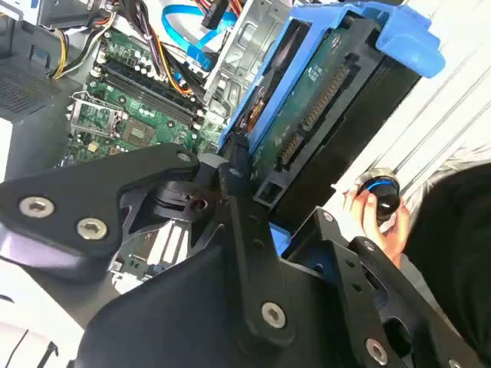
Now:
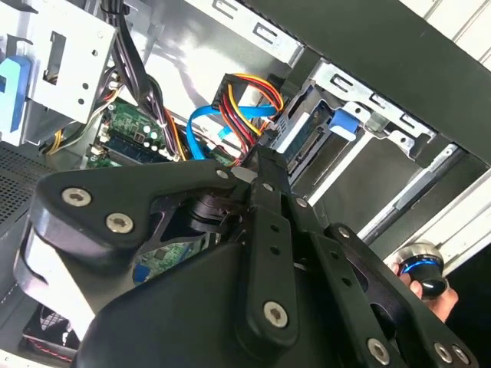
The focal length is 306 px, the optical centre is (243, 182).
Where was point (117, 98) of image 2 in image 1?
[112, 27]
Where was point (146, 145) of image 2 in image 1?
[137, 68]
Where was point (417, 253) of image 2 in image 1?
[376, 175]
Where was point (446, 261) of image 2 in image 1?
[402, 187]
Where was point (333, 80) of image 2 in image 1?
out of view
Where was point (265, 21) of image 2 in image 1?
out of view
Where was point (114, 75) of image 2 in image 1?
[109, 0]
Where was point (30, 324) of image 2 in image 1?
hidden
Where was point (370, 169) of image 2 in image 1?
hidden
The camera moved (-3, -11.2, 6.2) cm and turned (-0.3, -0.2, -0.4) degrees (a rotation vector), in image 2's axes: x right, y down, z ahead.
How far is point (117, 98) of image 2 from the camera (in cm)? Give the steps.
Same point in image 1: (112, 27)
Lens distortion: small
Without the rotation = (112, 27) rotated by (0.3, 0.2, 0.4) degrees = (114, 24)
Parallax in y = 24 - 98 = -74 px
Pixels from centre = 24 - 182 = -158 px
Depth = (focal length × move down - pixels from centre × move ahead) / parallax = (306 × (-11.2) - (-158) × 6.2) / (-74) = (-3427.2 - (-979.6)) / (-74) = -2447.6 / (-74) = 33.1 cm
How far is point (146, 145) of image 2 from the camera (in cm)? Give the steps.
Same point in image 1: (137, 68)
Lens distortion: small
Without the rotation = (137, 68) rotated by (0.3, 0.2, 0.4) degrees = (139, 66)
Parallax in y = 66 - 145 = -79 px
Pixels from centre = 66 - 182 = -116 px
Depth = (focal length × move down - pixels from centre × move ahead) / parallax = (306 × (-11.2) - (-116) × 6.2) / (-79) = (-3427.2 - (-719.2)) / (-79) = -2708 / (-79) = 34.3 cm
